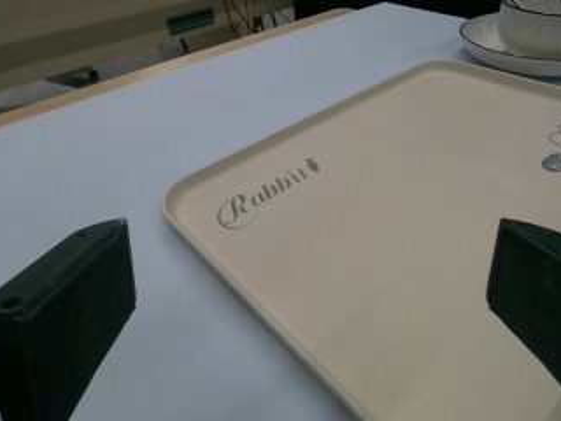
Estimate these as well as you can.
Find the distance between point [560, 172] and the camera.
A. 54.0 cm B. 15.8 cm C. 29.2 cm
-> C.
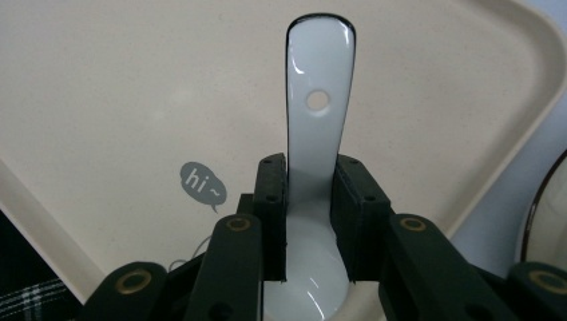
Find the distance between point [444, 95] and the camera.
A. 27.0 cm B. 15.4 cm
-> B.
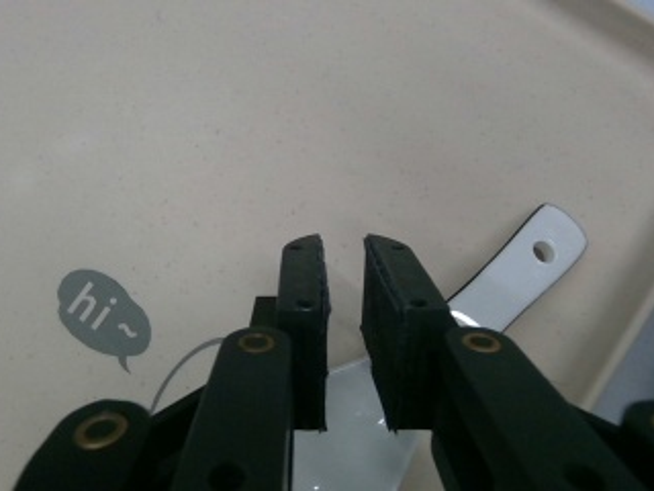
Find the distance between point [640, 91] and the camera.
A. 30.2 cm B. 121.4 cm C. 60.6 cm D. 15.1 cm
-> D.
